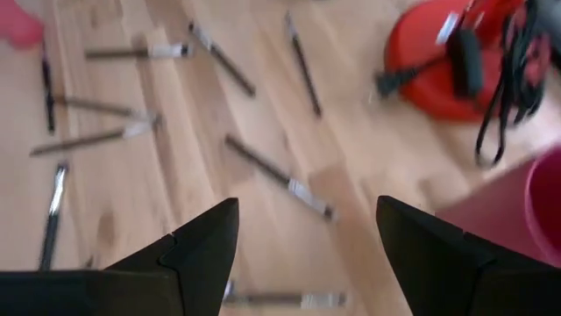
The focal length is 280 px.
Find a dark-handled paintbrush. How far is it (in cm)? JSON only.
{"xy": [296, 188], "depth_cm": 26.8}
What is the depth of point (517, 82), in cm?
23.4
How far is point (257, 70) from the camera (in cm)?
32.0
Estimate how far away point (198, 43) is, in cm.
34.0
